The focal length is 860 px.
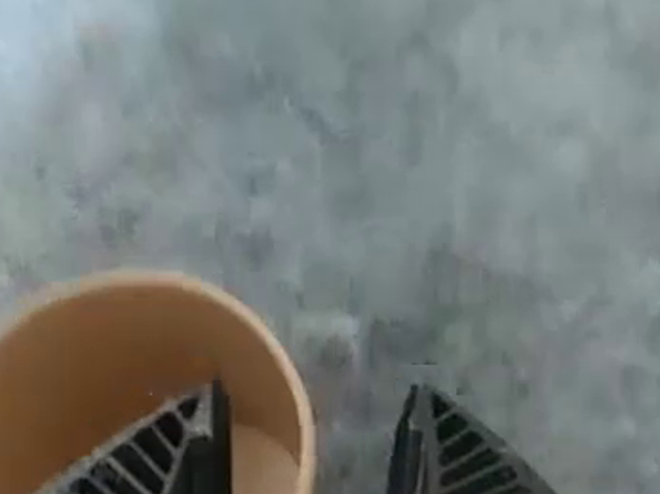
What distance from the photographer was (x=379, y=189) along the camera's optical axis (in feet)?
0.877

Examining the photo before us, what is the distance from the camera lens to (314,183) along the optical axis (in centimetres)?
27.1

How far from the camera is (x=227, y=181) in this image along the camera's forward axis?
0.275 m

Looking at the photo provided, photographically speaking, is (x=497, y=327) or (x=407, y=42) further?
(x=407, y=42)

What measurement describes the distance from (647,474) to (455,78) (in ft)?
0.442

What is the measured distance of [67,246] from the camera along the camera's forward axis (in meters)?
0.271

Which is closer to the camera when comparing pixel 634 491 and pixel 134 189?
pixel 634 491

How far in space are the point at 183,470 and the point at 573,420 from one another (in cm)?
14.4

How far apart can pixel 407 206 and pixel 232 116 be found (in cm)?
6.8

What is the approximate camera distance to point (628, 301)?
0.792 ft

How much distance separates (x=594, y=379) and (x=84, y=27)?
0.214m

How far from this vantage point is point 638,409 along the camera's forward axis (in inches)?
8.97

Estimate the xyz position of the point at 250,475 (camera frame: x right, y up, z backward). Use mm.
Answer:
(-22, -62, -230)

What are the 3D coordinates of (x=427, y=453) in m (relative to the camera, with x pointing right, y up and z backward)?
(0.013, -0.028, -0.116)

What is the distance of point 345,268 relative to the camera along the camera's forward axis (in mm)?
256

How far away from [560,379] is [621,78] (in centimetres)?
10.2

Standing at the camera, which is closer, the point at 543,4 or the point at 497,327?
the point at 497,327

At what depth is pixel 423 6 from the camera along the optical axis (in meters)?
0.299

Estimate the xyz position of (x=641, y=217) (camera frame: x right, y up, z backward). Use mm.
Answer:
(90, 8, -252)

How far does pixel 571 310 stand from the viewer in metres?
0.242
